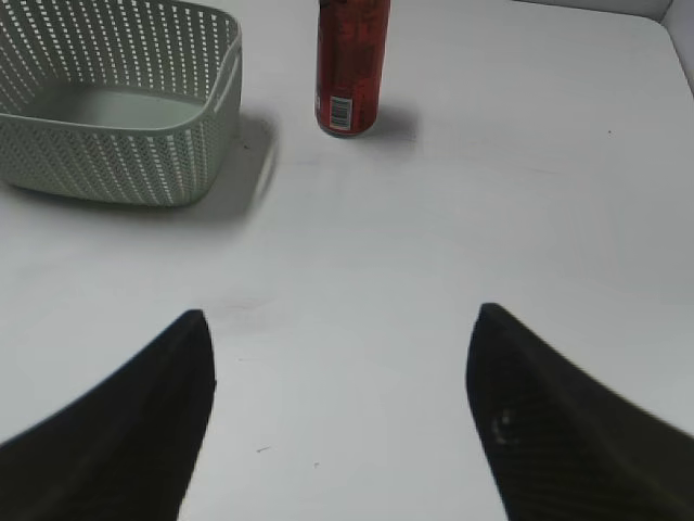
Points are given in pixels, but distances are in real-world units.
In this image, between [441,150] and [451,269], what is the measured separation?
0.126 meters

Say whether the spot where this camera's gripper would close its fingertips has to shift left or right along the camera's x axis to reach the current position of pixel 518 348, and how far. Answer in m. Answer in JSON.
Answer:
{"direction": "right", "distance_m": 0.032}

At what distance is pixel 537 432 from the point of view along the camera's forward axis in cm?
8.7

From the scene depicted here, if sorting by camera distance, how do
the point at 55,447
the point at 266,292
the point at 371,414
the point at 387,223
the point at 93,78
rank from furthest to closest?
the point at 93,78 > the point at 387,223 > the point at 266,292 > the point at 371,414 > the point at 55,447

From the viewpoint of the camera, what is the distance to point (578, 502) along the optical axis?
7.3 cm

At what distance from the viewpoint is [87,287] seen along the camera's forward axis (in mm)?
359

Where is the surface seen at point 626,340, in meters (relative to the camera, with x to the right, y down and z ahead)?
(0.182, 0.065, 0.353)

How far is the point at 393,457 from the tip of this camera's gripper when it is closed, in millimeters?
205

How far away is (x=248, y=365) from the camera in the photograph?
12.99 inches

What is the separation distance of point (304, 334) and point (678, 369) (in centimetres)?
23.9

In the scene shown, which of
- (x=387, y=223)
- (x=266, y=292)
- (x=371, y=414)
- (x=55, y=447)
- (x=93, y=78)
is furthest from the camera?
(x=93, y=78)

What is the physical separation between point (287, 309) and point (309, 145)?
0.530 feet

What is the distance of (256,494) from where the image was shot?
0.285 m

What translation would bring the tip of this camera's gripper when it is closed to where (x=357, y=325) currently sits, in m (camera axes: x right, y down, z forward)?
(0.006, 0.030, 0.229)

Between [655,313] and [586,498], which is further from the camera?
[655,313]

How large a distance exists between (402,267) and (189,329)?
11.18 inches

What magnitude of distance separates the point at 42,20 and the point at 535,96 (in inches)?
16.83

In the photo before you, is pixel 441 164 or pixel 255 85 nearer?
pixel 441 164

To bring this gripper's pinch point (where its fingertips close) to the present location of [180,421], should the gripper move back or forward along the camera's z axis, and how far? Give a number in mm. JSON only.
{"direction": "back", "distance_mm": 23}

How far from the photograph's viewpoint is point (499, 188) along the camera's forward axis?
1.423 feet

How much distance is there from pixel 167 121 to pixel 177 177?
5.12 inches

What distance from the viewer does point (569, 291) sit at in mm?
375

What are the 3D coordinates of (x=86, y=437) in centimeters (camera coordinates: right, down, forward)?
(-3.5, 2.6, 7.2)

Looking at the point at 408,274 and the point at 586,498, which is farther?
the point at 408,274

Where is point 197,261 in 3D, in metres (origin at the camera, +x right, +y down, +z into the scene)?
(-0.107, 0.014, 0.376)

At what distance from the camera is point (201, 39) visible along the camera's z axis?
427mm

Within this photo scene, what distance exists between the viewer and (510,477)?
9.9 centimetres
